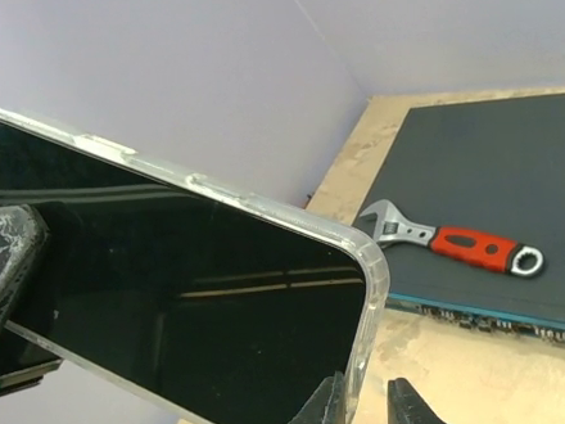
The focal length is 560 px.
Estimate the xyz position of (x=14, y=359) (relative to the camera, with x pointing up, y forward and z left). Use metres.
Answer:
(-0.057, 0.230, 0.102)

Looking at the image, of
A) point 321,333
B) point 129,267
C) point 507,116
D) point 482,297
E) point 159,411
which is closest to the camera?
point 321,333

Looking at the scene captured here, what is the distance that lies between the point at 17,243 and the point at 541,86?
70.9 centimetres

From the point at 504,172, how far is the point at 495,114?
10.0cm

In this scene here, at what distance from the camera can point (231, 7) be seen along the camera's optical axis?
0.818 metres

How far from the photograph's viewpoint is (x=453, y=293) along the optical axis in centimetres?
55.5

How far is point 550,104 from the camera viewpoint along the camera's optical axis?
61.8 centimetres

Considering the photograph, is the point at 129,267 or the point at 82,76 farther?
the point at 82,76

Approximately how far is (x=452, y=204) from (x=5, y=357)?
506 mm

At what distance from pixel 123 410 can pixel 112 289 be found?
65.9cm

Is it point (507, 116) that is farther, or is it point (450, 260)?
point (507, 116)

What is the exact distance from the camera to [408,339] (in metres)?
0.612

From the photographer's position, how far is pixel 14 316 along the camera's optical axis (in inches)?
8.07

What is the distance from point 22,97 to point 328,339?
24.72 inches

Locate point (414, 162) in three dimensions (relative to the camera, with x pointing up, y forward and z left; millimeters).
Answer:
(64, 716, -172)

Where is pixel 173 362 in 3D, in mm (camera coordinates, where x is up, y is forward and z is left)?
(-46, 175, 32)

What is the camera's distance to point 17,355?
23.0 centimetres

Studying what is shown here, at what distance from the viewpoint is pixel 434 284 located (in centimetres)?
57.8

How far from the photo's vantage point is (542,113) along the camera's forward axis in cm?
61.7

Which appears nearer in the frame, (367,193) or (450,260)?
(450,260)

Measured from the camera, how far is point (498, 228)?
1.855 feet

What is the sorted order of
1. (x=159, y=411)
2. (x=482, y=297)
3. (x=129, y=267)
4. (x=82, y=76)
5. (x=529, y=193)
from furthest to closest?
(x=159, y=411), (x=82, y=76), (x=529, y=193), (x=482, y=297), (x=129, y=267)

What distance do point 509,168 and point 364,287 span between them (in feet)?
1.709
